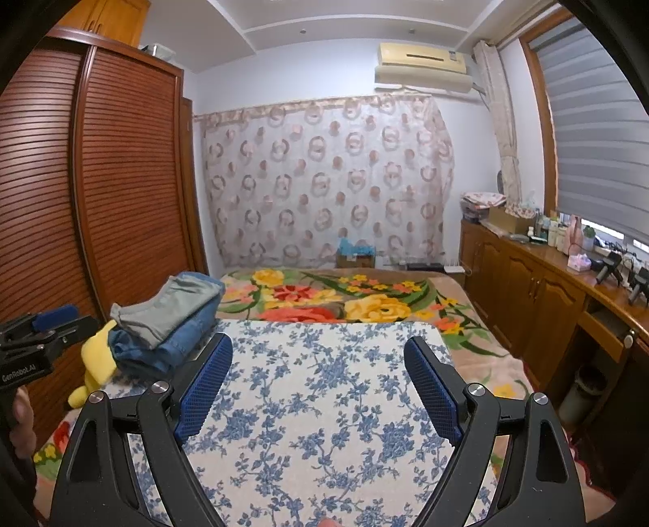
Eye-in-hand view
Which is at a greater distance from the camera, pixel (116, 237) or pixel (328, 297)? -> pixel (328, 297)
What's farther from the viewpoint: pixel (169, 164) or pixel (169, 370)? -> pixel (169, 164)
Please report the distance between the lens and pixel (265, 158). (in centimeters) Leave out the unit. -> 202.6
I'd like the distance from the camera to pixel (295, 241). (in centimeters) Leave out the unit. -> 225.8
